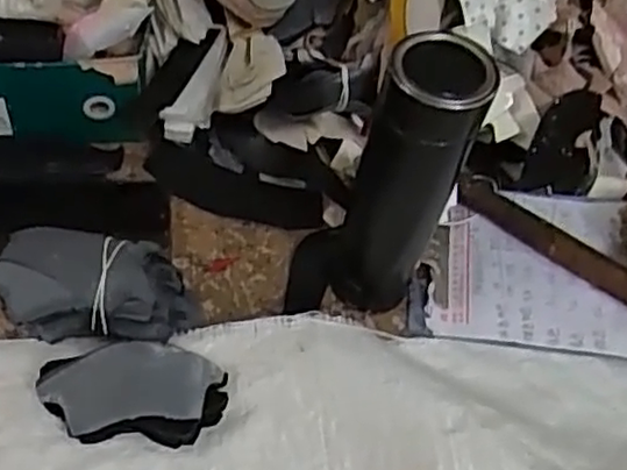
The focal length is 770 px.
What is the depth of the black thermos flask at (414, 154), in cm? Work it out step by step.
Edge pixels: (460, 36), (350, 305)
Real size ≈ 19.9 cm
Size in pixels = √((460 − 350)² + (305 − 36)²) = 291 px
Distance = focal length × real size ÷ size in pixels = 770 × 19.9 ÷ 291 = 52.7 cm
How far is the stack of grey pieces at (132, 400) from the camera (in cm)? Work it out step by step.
Edge pixels: (35, 387), (228, 398)
Real size ≈ 13.4 cm
Size in pixels = √((228 − 35)² + (398 − 387)²) = 193 px
Distance = focal length × real size ÷ size in pixels = 770 × 13.4 ÷ 193 = 53.5 cm
